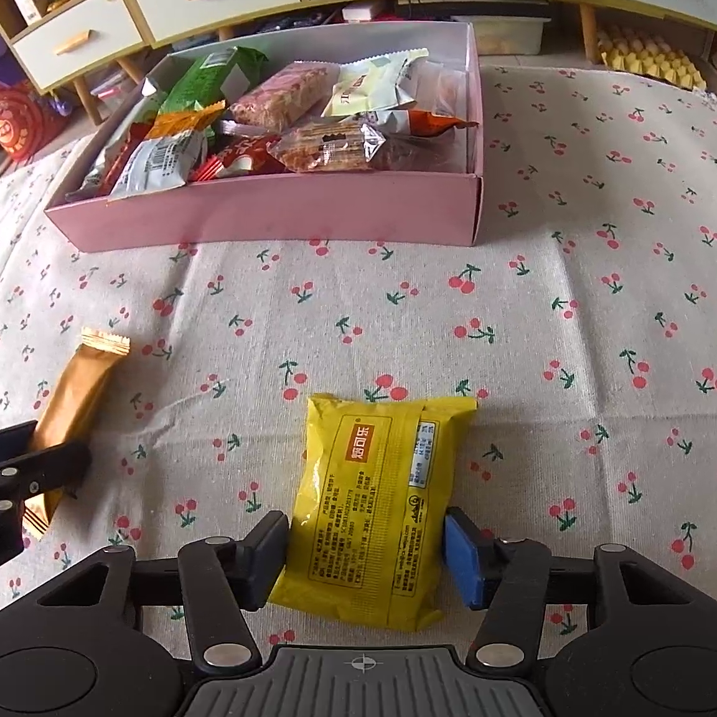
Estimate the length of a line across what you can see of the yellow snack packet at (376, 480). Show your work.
True size ≈ 7.1 cm
Opposite edges: (352, 624), (390, 401)
Size in pixels = √((390 - 352)² + (624 - 401)²) = 226 px
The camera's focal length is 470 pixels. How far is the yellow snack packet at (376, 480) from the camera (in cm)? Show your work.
Depth = focal length · true size / size in pixels = 470 · 7.1 / 226 = 14.8 cm
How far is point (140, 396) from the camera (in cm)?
20.6
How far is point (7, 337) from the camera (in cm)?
24.4
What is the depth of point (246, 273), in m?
0.227
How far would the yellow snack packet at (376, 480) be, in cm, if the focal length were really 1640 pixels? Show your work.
Depth = focal length · true size / size in pixels = 1640 · 7.1 / 226 = 51.5 cm
